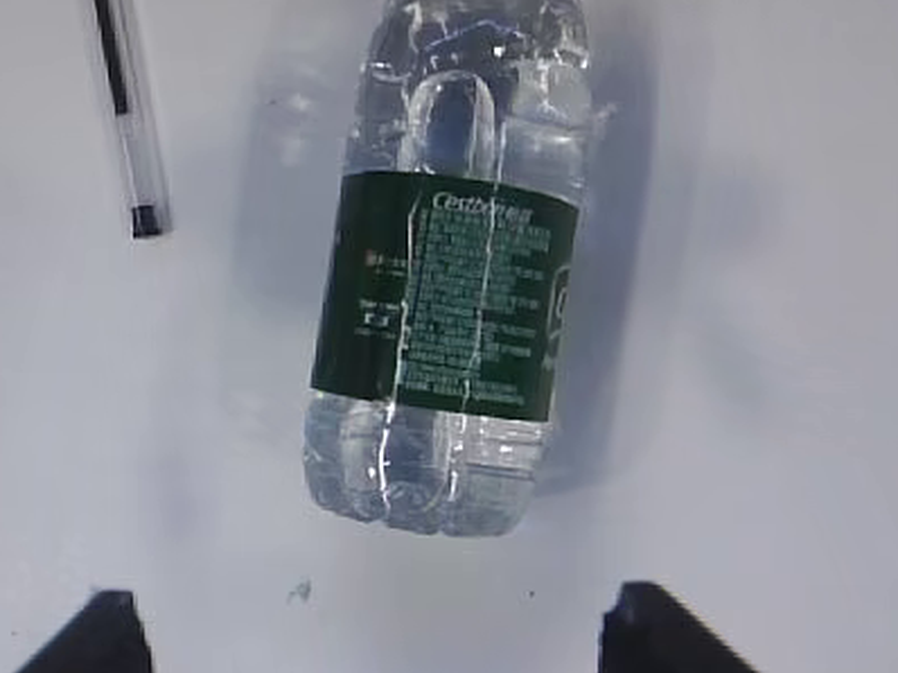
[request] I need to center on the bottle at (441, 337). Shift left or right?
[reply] Right!
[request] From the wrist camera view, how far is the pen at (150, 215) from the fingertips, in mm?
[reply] Looks like 229 millimeters.
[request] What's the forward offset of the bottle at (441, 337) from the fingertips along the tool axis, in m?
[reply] I'd say 0.134 meters.
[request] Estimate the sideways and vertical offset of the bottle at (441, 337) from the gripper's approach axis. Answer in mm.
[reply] Go 20 millimeters to the right and 21 millimeters down.
